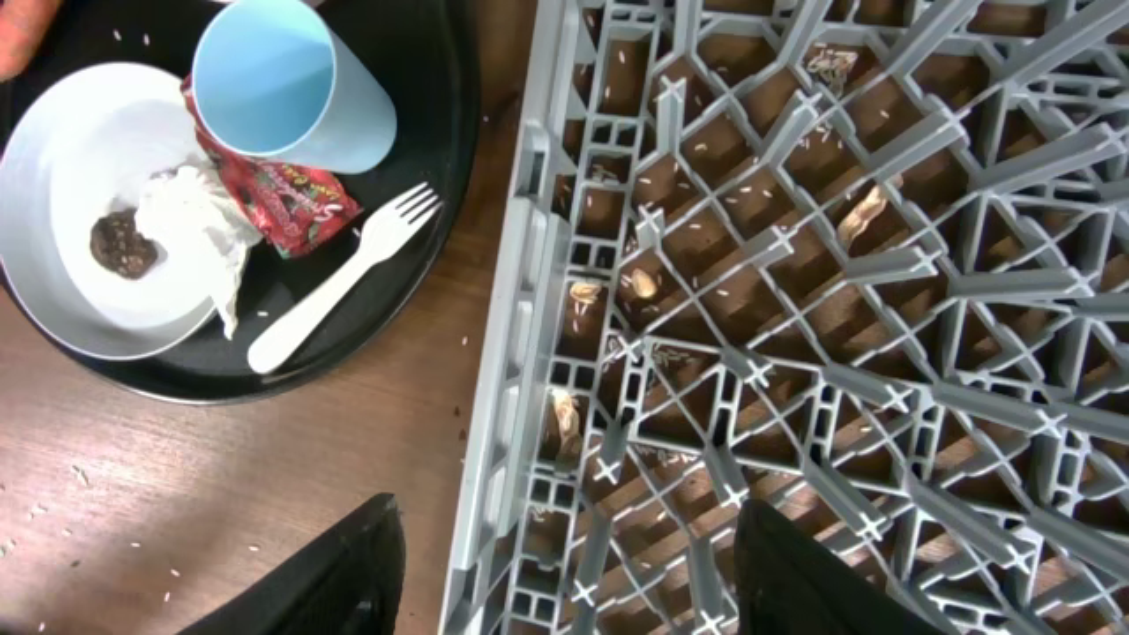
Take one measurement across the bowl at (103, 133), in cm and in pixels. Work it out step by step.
Physical span: about 18.6 cm
Edge pixels: (94, 68), (112, 359)
Span in the image = sqrt((112 - 94)^2 + (359 - 68)^2) = 292 px
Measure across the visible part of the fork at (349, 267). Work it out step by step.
Physical span: about 16.1 cm
Edge pixels: (250, 367), (429, 188)
Span in the image = sqrt((429 - 250)^2 + (367 - 188)^2) = 253 px
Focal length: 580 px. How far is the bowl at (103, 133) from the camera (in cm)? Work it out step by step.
Distance = focal length * physical span / span in the image = 580 * 18.6 / 292 = 36.9 cm
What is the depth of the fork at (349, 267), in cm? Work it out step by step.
Distance = focal length * physical span / span in the image = 580 * 16.1 / 253 = 36.9 cm
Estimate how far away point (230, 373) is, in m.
0.37
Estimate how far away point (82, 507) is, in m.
0.40
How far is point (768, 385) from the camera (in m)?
0.30
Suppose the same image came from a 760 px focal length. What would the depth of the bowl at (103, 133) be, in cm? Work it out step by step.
Distance = focal length * physical span / span in the image = 760 * 18.6 / 292 = 48.4 cm
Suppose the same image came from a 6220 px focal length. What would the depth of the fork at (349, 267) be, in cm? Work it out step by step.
Distance = focal length * physical span / span in the image = 6220 * 16.1 / 253 = 395.8 cm
